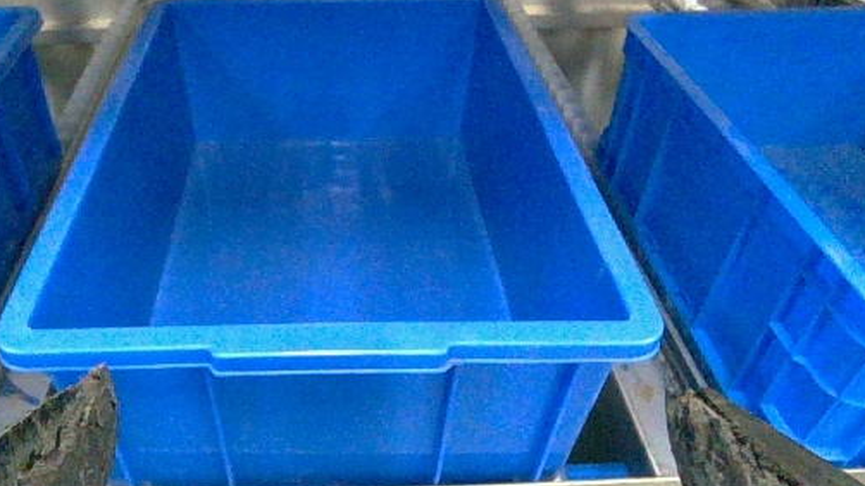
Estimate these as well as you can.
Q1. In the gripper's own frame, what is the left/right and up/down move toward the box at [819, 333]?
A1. Move 28 cm right and 18 cm down.

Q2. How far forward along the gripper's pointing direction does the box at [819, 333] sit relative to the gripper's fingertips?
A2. 25 cm more.

